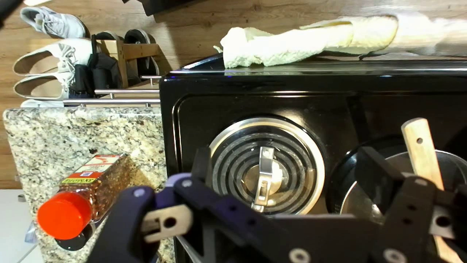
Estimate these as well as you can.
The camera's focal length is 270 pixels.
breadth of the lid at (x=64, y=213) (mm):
53
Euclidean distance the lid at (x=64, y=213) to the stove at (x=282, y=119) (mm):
301
